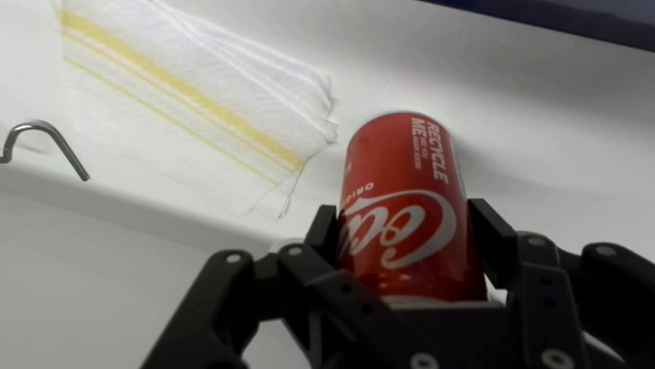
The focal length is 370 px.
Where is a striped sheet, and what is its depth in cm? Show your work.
Pixel: (179, 110)
Opposite edges: (62, 47), (311, 157)
Apparent size = √((311 − 62)² + (157 − 47)²) = 272 px
Physical size ≈ 15.4 cm
Depth = focal length × physical size ÷ apparent size = 370 × 15.4 ÷ 272 = 20.9 cm
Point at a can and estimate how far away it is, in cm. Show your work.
Pixel: (401, 200)
Opposite edges: (341, 226), (466, 200)
Apparent size = √((466 − 341)² + (226 − 200)²) = 128 px
Physical size ≈ 5.2 cm
Depth = focal length × physical size ÷ apparent size = 370 × 5.2 ÷ 128 = 15.0 cm
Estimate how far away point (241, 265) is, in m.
0.11
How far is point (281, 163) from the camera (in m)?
0.24
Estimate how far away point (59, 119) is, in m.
0.28
